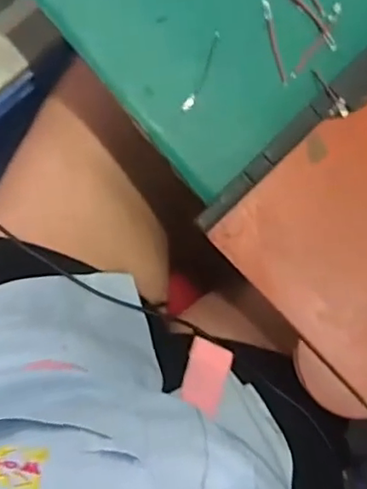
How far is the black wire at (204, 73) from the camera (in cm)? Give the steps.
Opposite edges: (219, 33), (184, 112)
Actual size ≈ 5.0 cm
Size in pixels = √((219 - 184)² + (112 - 33)²) = 86 px
Focal length ≈ 600 px
Depth = focal length × actual size / size in pixels = 600 × 5.0 / 86 = 34.9 cm
